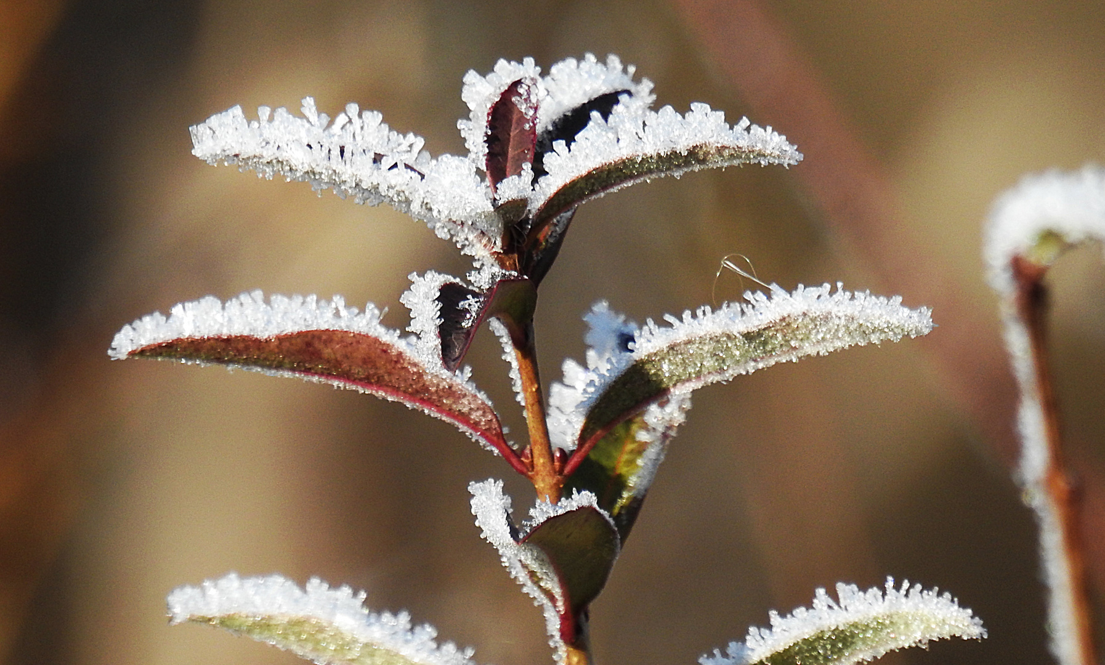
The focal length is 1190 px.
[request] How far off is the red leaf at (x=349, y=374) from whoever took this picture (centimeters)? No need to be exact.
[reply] 9 centimeters
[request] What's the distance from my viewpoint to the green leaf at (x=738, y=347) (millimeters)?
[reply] 92 millimeters
